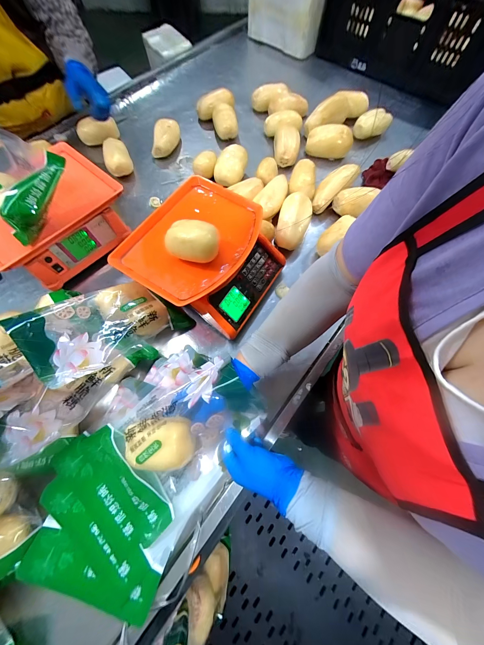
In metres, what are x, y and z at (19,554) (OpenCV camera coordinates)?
(-0.345, 0.359, 0.369)

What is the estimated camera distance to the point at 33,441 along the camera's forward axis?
1.261 ft

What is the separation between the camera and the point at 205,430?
1.209 ft

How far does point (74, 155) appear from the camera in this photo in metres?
0.577

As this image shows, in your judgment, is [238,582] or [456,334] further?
[238,582]

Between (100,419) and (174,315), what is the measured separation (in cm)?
25.4

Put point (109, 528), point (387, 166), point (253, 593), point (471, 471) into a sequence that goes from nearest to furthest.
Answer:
1. point (471, 471)
2. point (109, 528)
3. point (253, 593)
4. point (387, 166)

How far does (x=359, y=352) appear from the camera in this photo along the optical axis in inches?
9.69

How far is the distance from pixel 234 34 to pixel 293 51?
29.8 centimetres

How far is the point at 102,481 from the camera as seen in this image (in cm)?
40.2

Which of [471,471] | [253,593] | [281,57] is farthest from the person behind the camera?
[281,57]

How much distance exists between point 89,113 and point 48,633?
1.140m

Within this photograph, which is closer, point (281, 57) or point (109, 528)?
point (109, 528)

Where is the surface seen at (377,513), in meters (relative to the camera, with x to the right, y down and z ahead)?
(0.168, 0.237, 0.295)

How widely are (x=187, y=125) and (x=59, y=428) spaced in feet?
3.203

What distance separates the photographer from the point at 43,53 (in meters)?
0.670

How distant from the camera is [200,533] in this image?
38.6 cm

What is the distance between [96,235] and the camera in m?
0.567

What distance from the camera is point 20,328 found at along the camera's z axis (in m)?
0.362

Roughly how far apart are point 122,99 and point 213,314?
3.229 ft

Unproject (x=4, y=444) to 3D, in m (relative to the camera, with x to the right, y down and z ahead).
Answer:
(-0.364, 0.187, 0.366)

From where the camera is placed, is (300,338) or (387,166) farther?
(387,166)

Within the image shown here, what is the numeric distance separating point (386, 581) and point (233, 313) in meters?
0.424
